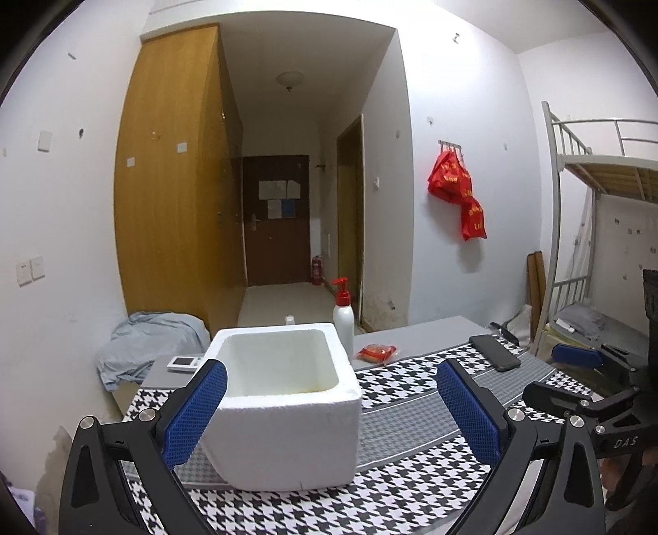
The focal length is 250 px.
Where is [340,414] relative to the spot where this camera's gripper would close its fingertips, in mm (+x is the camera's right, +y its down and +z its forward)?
(9, 83, 82)

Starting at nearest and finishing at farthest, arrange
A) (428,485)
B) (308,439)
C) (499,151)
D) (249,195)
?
(308,439) < (428,485) < (499,151) < (249,195)

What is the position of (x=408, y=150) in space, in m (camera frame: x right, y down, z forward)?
(0.490, -0.858, 1.376)

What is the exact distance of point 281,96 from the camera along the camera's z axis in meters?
2.419

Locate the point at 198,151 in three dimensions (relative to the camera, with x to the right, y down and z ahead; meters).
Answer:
(-0.760, -0.771, 1.150)

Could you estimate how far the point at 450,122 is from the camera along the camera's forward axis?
52.43 inches

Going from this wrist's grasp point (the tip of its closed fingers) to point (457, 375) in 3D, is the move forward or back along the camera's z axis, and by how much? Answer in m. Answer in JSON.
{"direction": "back", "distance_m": 0.038}

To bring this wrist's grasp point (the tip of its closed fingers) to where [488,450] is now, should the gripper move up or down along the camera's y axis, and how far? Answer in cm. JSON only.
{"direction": "down", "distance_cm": 2.1}

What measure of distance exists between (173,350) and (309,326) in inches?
39.41

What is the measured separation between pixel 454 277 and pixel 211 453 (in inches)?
68.88

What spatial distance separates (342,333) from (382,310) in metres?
1.577

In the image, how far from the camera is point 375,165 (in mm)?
1857

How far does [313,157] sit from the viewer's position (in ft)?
11.993

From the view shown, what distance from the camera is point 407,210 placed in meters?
1.509

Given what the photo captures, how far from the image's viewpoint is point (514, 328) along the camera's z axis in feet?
5.668

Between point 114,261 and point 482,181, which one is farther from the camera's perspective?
point 482,181

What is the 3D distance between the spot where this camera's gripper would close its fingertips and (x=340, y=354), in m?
0.165

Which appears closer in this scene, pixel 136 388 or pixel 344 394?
pixel 344 394

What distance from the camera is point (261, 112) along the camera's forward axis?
2.874m

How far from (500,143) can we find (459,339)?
1.860m

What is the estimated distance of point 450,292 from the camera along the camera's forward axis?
1.649 m

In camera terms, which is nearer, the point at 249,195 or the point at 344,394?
the point at 344,394

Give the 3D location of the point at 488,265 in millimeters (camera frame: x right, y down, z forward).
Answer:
(1228, -165, 1697)

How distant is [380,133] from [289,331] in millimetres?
1885

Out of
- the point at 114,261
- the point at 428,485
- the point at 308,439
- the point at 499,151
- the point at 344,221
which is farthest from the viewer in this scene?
the point at 344,221

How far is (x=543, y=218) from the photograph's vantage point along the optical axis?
1767mm

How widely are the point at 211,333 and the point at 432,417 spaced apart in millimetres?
1436
